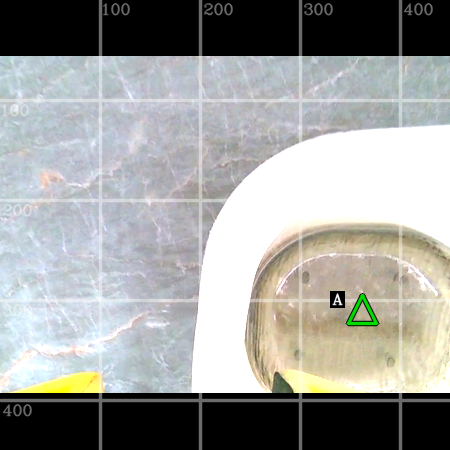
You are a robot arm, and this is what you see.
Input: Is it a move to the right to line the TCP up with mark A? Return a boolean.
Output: True
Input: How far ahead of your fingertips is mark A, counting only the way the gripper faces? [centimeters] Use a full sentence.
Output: The approach depth from the fingertips to mark A is about 15.6 cm.
